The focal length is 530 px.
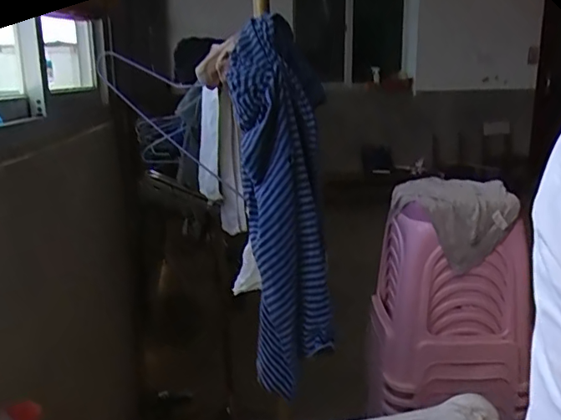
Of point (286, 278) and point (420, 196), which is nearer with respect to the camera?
point (286, 278)

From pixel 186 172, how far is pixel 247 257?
0.57 metres

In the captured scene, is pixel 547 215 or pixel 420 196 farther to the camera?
pixel 420 196

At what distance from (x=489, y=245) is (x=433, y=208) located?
0.542ft

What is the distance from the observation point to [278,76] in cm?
55.6

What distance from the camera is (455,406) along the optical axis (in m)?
0.58

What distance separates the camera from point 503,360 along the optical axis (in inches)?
53.76

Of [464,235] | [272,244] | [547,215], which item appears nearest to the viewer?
[547,215]

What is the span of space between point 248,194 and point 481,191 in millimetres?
1018

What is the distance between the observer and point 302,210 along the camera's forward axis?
1.868 ft

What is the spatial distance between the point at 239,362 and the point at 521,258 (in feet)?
3.06

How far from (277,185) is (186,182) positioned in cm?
76.9

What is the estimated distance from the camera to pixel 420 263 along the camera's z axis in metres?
1.39

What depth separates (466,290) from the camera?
4.477 ft

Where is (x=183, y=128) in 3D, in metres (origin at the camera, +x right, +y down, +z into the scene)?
(-0.242, -0.204, 1.321)

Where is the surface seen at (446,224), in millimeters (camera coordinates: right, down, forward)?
(422, 36, 1351)

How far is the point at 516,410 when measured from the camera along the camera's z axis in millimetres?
1366

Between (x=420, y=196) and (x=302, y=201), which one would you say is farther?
(x=420, y=196)

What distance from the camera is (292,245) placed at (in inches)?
22.49

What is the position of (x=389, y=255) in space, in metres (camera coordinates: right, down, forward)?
(0.319, 0.132, 1.554)

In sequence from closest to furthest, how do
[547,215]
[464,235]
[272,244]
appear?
[547,215]
[272,244]
[464,235]

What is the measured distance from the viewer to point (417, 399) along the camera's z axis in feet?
4.56

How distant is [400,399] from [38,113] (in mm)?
1115
